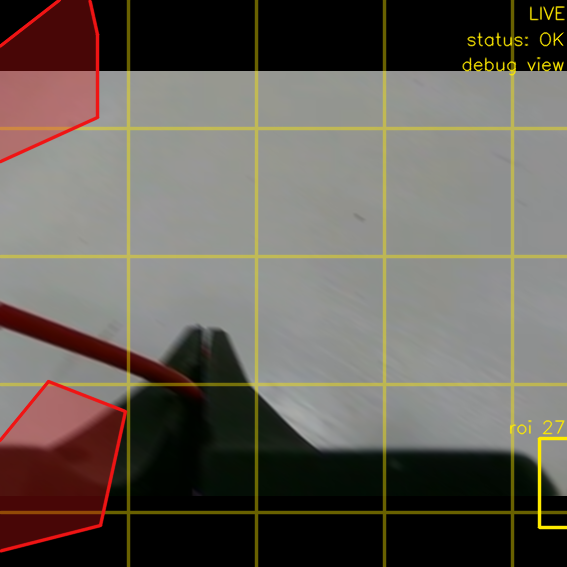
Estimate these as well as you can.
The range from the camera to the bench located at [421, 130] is 0.341 meters.
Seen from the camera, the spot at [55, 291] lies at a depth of 0.387 meters.
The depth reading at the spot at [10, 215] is 0.441 meters.
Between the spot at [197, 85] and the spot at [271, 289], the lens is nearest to the spot at [271, 289].
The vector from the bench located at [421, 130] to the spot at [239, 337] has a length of 0.151 meters.
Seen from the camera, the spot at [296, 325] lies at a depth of 0.314 meters.
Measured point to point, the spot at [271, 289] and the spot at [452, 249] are 0.094 meters apart.
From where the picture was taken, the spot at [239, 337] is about 0.322 meters away.
